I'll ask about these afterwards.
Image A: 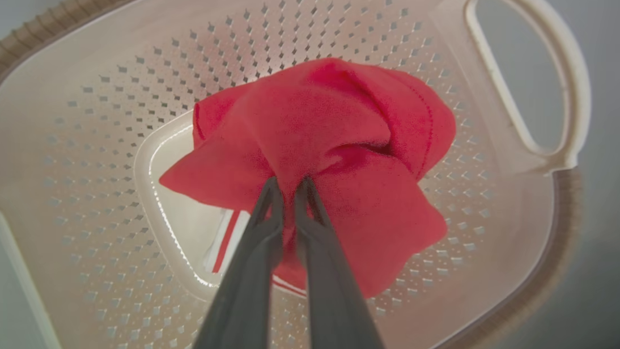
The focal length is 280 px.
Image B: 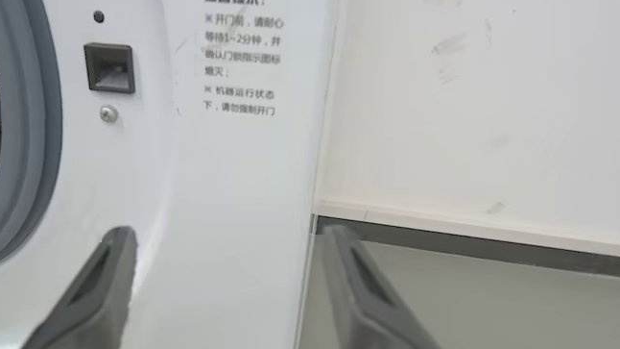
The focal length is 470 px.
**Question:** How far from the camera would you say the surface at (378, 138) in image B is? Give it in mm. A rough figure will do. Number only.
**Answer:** 864

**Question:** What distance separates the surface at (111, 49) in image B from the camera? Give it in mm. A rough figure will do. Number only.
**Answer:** 205

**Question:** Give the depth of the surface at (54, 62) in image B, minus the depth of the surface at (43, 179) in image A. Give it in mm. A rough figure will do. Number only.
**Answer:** 67

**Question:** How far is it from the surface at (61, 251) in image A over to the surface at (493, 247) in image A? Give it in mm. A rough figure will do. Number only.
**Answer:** 266

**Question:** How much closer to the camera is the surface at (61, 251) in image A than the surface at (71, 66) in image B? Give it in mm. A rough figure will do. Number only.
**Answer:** 65

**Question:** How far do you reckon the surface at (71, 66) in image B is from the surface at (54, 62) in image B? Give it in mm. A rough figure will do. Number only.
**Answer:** 10

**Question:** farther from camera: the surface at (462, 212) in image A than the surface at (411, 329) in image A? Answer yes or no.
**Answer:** Yes

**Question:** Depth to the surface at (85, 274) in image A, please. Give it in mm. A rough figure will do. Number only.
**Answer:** 157

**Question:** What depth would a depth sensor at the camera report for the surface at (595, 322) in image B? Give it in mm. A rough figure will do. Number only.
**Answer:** 821

